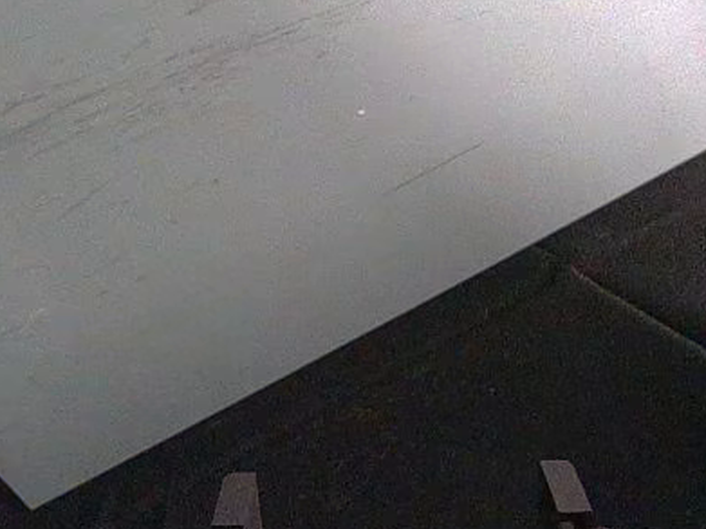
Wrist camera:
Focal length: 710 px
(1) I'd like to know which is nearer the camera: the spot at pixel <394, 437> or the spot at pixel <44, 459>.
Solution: It's the spot at pixel <394, 437>.
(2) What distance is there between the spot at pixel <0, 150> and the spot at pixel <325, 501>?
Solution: Estimated: 17.7 inches.
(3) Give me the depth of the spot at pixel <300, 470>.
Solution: Close to 14.3 inches.
